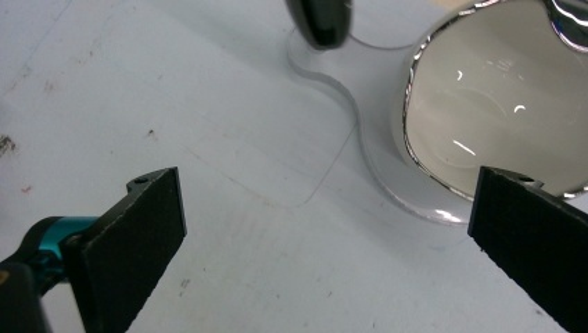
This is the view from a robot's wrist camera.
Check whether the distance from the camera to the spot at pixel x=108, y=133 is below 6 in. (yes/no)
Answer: no
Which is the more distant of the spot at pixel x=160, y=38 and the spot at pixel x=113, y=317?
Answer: It's the spot at pixel x=160, y=38.
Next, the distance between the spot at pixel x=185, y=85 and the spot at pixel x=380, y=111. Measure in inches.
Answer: Best guess: 7.4 in.
